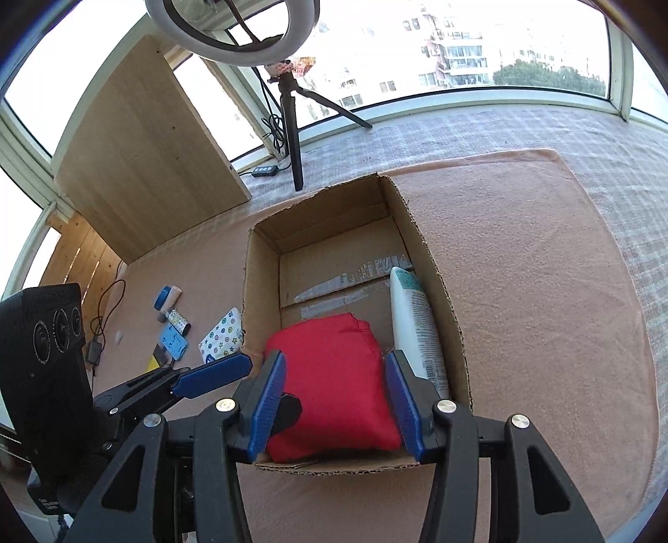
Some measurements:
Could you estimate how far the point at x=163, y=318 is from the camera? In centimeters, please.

About 39.3 centimeters.

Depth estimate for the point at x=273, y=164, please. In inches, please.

About 19.2 inches.

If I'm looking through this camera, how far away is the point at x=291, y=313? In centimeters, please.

About 28.8 centimeters.

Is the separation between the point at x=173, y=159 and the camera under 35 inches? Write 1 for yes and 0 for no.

1

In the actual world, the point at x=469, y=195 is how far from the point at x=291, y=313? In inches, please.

About 10.2 inches.

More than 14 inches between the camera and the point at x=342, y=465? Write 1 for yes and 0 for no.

0

